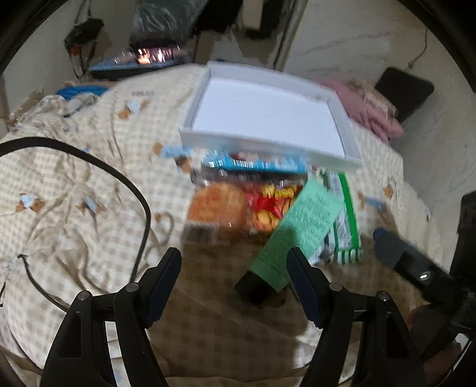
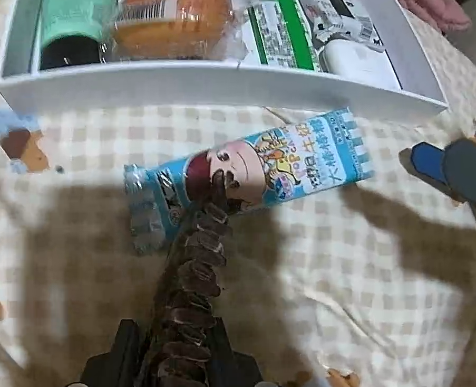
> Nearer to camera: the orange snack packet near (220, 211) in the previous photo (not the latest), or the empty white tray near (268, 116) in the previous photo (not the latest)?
the orange snack packet
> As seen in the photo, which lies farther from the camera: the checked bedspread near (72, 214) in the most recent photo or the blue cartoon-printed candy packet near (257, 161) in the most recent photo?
the blue cartoon-printed candy packet
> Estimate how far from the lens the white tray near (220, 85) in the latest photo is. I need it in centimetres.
14.9 cm
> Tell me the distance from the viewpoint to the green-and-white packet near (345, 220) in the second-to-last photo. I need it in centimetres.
19.2 cm
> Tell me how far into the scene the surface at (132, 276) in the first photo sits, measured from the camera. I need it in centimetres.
14.2 cm
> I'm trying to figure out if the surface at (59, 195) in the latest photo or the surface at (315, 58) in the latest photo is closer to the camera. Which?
the surface at (59, 195) in the latest photo
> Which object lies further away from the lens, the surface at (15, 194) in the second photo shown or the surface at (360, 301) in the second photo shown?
the surface at (360, 301) in the second photo shown
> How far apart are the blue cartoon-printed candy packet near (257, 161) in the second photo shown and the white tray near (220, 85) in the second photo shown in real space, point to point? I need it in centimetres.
4.0 cm
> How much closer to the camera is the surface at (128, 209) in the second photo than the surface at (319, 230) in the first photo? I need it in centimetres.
2.4 cm
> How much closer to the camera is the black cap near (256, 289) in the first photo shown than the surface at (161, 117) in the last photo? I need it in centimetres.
2.2 cm
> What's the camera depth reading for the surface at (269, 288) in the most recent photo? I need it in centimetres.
14.1 cm
